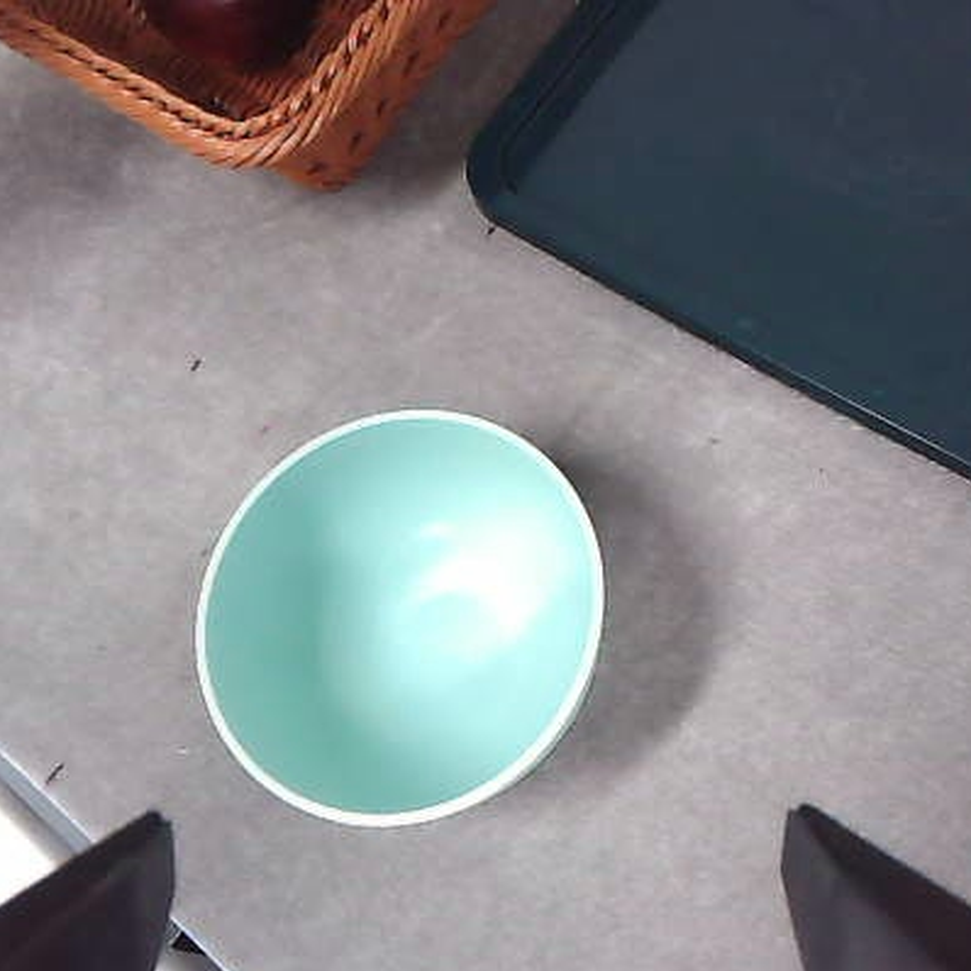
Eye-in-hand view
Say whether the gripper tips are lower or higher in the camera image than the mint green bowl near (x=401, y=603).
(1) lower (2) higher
1
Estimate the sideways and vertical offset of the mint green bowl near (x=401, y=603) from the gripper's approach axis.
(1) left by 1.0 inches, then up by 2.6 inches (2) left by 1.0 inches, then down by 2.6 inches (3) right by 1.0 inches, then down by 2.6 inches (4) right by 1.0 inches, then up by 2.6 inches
2
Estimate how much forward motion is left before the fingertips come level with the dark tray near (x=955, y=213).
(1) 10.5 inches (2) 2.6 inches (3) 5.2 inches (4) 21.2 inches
1
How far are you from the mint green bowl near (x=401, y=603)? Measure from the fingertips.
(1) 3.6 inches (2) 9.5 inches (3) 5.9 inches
2
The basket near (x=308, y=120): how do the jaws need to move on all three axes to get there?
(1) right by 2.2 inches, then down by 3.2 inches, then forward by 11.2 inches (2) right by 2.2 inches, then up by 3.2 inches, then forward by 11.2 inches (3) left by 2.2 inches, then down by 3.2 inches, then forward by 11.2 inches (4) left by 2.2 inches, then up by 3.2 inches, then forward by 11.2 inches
4
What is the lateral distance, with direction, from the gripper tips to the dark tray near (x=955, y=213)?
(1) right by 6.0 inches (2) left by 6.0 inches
1
